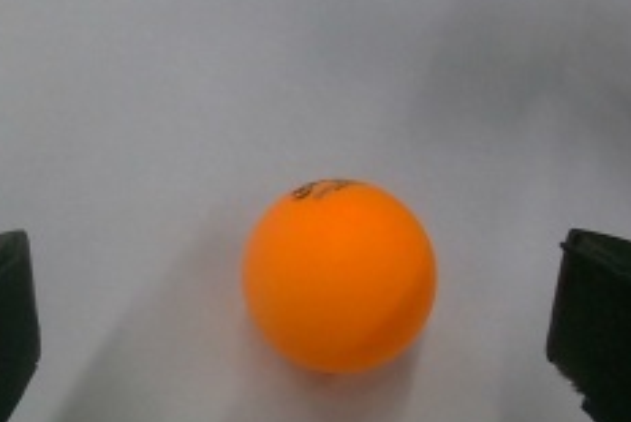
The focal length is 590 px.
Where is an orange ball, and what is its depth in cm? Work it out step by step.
Position in the image: (338, 257)
Edges: (243, 276), (436, 276)
Size in the image = 436 - 243 = 193 px
True size ≈ 3.8 cm
Distance = focal length · true size / size in the image = 590 · 3.8 / 193 = 11.6 cm
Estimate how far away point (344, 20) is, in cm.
22.9
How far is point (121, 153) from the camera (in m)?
0.17
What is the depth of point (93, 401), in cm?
12.3
